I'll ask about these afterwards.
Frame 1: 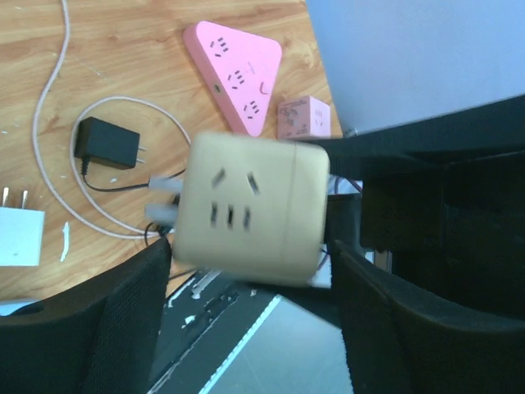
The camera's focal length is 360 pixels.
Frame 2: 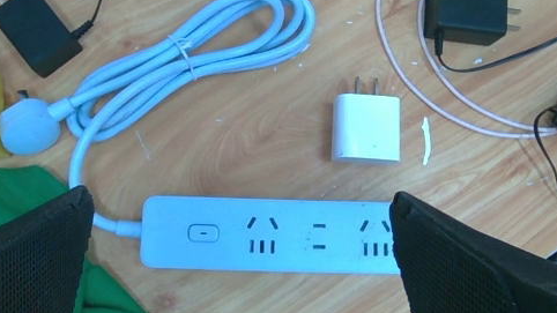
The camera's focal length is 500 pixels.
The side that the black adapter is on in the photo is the left.
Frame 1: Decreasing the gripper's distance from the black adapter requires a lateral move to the left.
